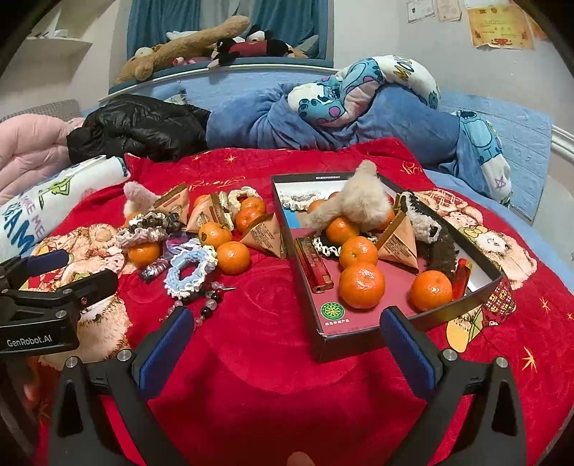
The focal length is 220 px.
Question: Tell me how far into the scene the black shallow box near (x=324, y=342) sits, measured from the camera.
1) 25.8 cm
2) 12.2 cm
Answer: 2)

Question: what is distance of the red lighter near (x=314, y=265) to the camera
1) 35.1 cm
2) 21.2 cm
Answer: 2)

Question: For the triangular packet near (x=398, y=243) and the surface at (x=354, y=338), which is farther from the camera?
1) the surface at (x=354, y=338)
2) the triangular packet near (x=398, y=243)
Answer: 2)

Question: Is the beige fluffy toy near (x=362, y=200) farther from the camera than the surface at (x=357, y=371), or is it the other way around?
1) the surface at (x=357, y=371)
2) the beige fluffy toy near (x=362, y=200)
Answer: 2)

